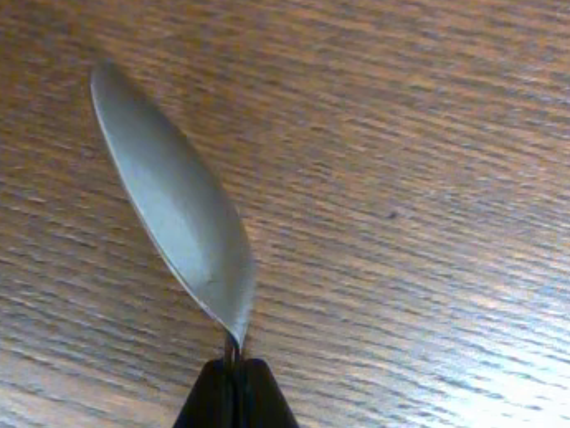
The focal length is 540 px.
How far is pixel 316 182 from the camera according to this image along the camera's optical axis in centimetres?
9.3

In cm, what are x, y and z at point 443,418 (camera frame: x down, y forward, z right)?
(3.9, 10.5, 3.0)

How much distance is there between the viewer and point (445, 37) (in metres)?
0.089

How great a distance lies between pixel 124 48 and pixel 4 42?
20 mm

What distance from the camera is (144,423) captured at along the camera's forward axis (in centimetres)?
10.1

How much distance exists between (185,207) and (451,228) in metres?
0.047

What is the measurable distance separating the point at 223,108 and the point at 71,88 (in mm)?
26

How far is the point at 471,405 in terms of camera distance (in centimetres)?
10.5

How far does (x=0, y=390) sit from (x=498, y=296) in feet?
0.307

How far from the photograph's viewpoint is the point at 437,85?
0.091m

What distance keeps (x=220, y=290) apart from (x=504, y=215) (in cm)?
5.2

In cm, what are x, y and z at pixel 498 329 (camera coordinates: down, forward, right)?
(2.1, 10.2, 3.9)

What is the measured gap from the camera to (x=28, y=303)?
0.310 feet

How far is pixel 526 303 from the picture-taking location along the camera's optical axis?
10.1cm

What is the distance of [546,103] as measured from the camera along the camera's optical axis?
0.093 m

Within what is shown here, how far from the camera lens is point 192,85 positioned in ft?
0.290

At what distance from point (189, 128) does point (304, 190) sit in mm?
23

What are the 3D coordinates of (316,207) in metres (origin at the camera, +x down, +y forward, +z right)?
(-0.001, 0.094, 0.005)
